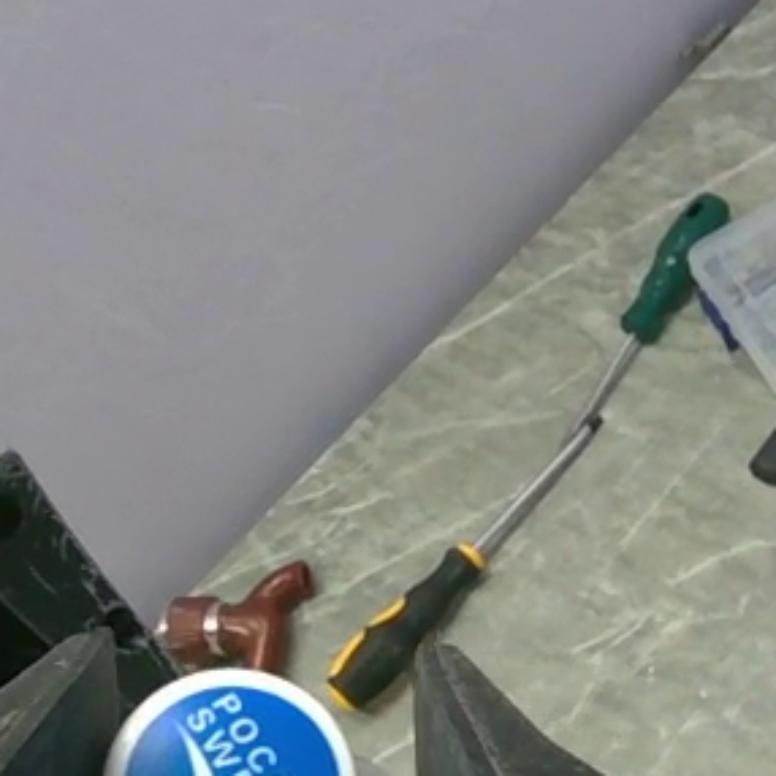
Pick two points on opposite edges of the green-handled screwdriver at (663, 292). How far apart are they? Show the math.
Physical size: about 12.1 cm
Endpoints: (607, 400), (713, 196)
Apparent size = sqrt((713 - 607)^2 + (400 - 196)^2) = 230 px
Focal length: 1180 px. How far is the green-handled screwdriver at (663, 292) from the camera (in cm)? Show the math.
Distance from the camera = focal length * physical size / apparent size = 1180 * 12.1 / 230 = 62.1 cm
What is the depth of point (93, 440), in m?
0.640
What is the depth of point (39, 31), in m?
0.526
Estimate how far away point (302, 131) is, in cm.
62.2
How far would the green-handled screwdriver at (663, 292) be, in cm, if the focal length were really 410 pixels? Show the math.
Distance from the camera = focal length * physical size / apparent size = 410 * 12.1 / 230 = 21.6 cm
